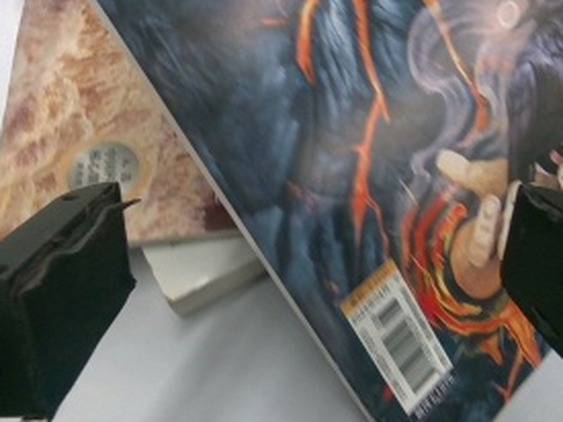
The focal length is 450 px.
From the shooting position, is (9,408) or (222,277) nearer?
(9,408)

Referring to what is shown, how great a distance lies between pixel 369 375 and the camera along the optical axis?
0.391ft

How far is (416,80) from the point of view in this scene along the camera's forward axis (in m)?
0.12

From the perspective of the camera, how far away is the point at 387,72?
0.11 m

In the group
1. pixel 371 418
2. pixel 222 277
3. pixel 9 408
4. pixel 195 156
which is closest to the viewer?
pixel 9 408

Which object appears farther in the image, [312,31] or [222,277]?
[222,277]

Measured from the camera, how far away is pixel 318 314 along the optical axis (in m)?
0.11

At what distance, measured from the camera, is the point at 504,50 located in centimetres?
12.7

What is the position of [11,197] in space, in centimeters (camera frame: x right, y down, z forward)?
(-8.8, -0.4, 14.5)

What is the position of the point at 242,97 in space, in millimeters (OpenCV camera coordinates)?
(-9, -26, 101)

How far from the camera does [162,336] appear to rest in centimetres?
15.0

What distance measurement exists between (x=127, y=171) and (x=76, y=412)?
0.258ft

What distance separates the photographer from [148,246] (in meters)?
0.14

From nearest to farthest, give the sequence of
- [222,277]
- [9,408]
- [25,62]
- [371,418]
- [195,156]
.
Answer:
[9,408]
[195,156]
[371,418]
[222,277]
[25,62]

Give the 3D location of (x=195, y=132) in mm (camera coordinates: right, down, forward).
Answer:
(-19, -17, 97)

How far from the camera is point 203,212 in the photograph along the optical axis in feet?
0.47

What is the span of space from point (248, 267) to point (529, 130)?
0.10 m

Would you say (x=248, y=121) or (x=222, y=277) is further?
(x=222, y=277)

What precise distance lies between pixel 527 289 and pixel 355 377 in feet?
0.17

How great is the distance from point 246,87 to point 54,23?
0.12 metres

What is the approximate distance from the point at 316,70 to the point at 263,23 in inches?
0.65

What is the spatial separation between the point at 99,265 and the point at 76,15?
0.14m

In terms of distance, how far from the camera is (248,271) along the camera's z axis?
0.490 ft
